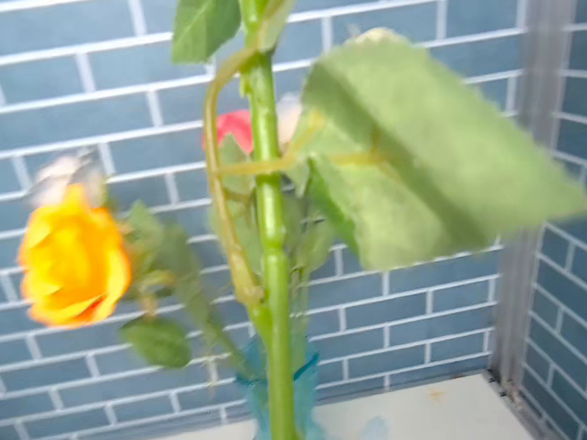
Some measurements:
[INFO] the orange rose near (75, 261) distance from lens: 25 cm.
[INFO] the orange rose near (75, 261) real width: 6 cm.
